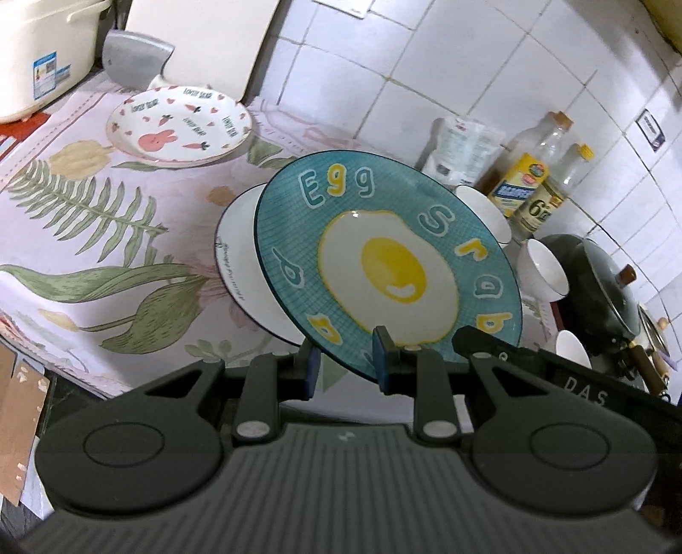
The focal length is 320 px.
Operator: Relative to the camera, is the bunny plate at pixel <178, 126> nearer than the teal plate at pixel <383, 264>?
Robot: no
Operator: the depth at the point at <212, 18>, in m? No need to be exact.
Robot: Close to 0.34 m.
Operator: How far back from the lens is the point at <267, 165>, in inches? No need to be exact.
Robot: Somewhere near 16 in.
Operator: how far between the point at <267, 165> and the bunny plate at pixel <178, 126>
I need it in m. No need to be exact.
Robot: About 0.15 m apart.
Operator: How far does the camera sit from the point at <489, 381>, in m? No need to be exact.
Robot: I'd estimate 0.08 m.
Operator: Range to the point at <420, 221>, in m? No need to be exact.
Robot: The depth is 0.25 m.
